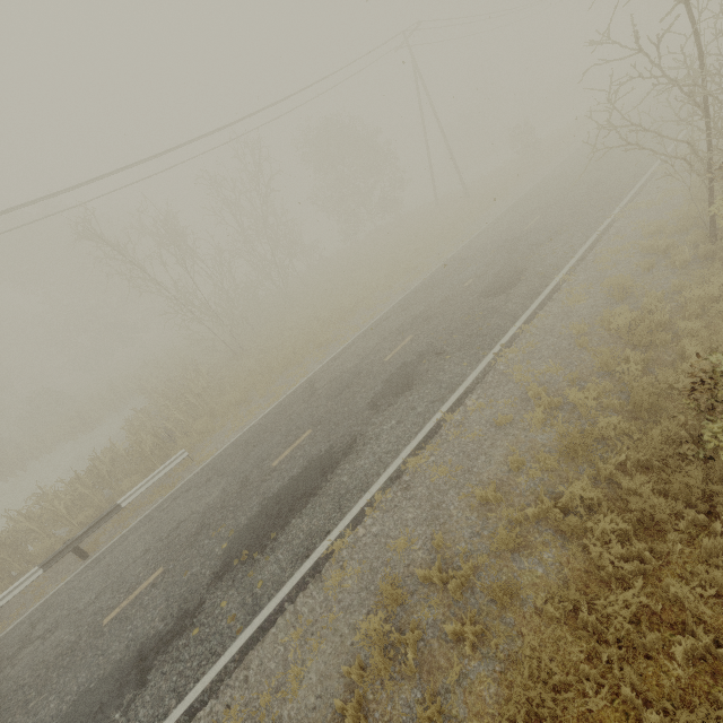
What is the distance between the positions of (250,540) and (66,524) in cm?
1069

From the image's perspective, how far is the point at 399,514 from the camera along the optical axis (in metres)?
7.47

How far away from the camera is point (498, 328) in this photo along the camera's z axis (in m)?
11.2

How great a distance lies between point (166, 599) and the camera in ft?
26.8

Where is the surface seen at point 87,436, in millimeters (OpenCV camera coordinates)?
(-19431, 5328, 25641)

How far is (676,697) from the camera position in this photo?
3.90 meters

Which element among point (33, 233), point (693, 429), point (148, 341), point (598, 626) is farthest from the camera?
point (148, 341)

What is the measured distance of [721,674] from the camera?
3.99 m

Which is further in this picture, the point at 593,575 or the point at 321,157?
the point at 321,157

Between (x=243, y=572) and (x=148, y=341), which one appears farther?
(x=148, y=341)

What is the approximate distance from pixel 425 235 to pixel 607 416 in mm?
22361

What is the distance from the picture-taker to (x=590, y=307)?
1021cm

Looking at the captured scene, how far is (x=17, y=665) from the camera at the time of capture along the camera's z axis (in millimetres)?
8664

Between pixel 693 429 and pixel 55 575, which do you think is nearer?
pixel 693 429

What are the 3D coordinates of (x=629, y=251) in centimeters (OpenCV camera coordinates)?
(869, -357, 1170)

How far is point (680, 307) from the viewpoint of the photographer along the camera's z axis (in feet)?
28.4

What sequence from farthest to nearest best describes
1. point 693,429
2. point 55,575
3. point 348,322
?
point 348,322 > point 55,575 > point 693,429

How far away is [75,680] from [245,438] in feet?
22.7

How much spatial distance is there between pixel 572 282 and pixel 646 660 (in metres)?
10.2

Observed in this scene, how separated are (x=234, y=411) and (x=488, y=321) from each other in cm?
1123

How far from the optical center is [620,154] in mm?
19812

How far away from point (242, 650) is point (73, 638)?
5.21 m
